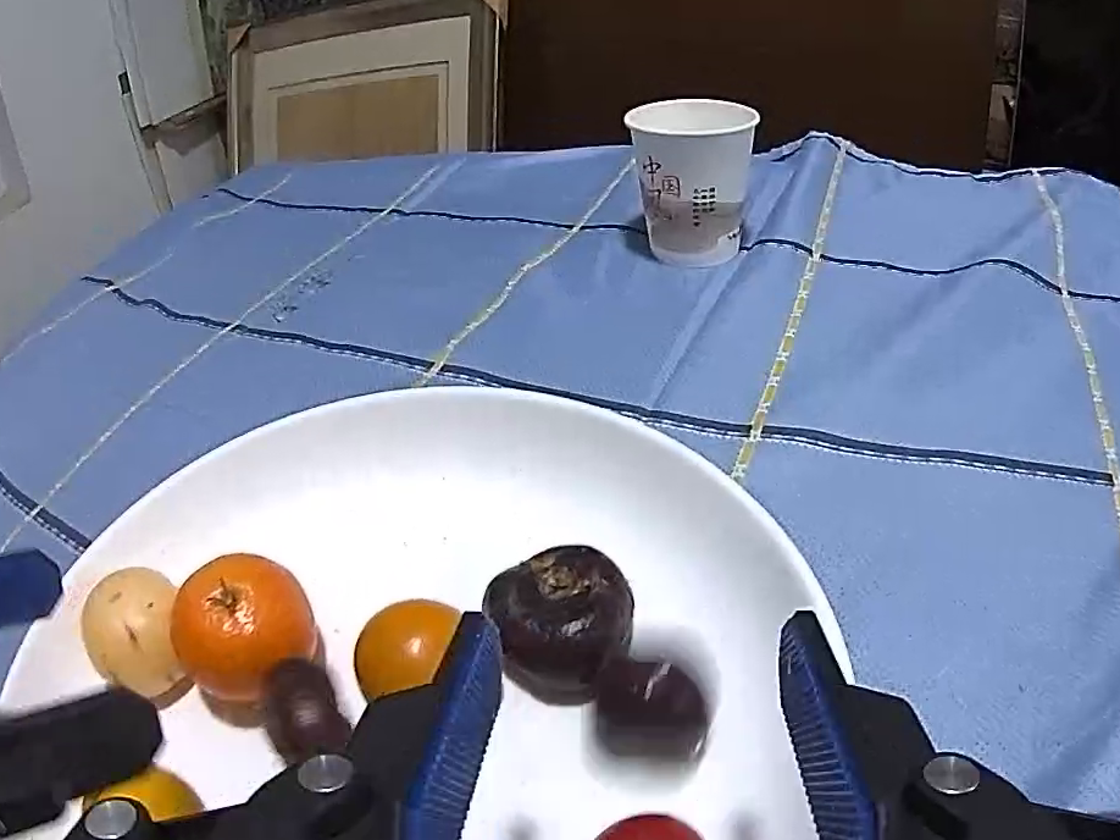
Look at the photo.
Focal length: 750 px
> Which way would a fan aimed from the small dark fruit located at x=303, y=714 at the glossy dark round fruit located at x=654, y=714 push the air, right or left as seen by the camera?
right
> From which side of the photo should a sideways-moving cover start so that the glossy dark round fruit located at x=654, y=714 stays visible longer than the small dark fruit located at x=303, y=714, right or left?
left
